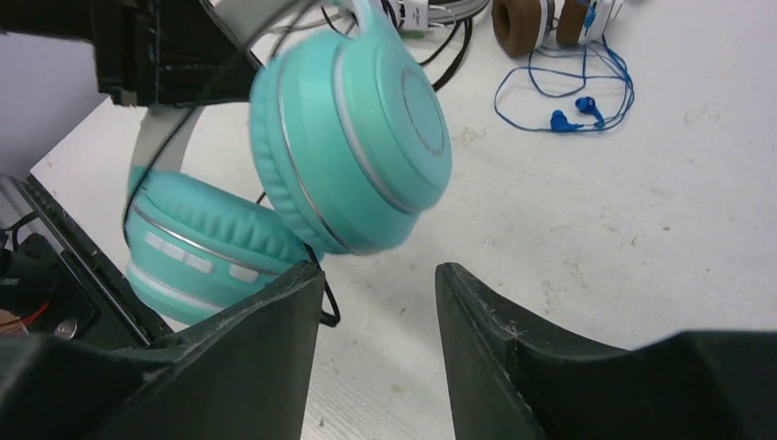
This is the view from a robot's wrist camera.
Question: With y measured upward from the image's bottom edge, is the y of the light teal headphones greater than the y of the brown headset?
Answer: no

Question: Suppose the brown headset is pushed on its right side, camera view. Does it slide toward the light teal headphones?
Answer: yes

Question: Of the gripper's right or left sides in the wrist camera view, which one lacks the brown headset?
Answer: left

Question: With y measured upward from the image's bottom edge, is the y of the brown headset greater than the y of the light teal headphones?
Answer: yes

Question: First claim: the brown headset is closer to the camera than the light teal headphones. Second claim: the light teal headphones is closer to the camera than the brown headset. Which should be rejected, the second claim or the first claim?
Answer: the first claim

